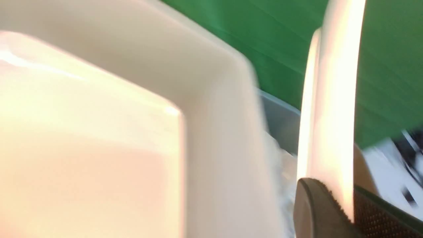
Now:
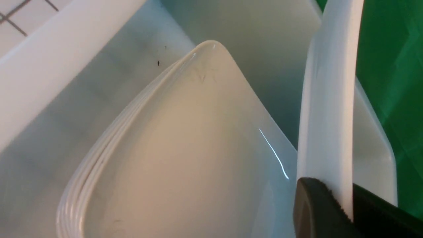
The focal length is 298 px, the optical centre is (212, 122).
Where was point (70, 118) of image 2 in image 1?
out of view
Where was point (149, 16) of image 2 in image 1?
out of view
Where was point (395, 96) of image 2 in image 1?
[231, 20]
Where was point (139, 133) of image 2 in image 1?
out of view
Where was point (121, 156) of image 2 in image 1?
out of view
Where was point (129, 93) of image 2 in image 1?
out of view
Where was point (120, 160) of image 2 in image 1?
out of view
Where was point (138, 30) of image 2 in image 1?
out of view
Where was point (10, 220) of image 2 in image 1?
out of view
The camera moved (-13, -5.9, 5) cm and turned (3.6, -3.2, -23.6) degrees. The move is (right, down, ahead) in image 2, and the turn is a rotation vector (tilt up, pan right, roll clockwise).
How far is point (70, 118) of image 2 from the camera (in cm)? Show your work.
Match in image 1: out of view, so can't triangulate
Estimated depth ≈ 23.8 cm
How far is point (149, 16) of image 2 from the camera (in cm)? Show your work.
Match in image 1: out of view, so can't triangulate
Estimated depth ≈ 31.4 cm
